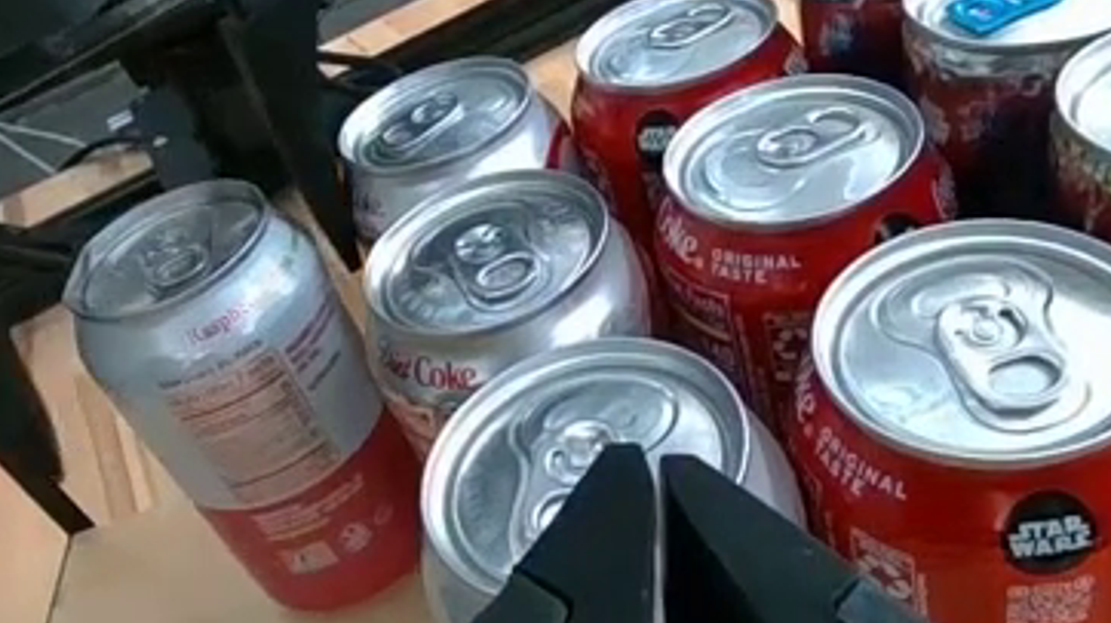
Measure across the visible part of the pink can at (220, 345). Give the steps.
True size ~ 13.1 cm
Edge pixels: (148, 201), (350, 604)
Size in the image = sqrt((350 - 148)**2 + (604 - 201)**2) = 451 px
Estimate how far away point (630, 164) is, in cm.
25.0
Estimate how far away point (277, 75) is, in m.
0.251
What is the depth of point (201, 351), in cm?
22.5
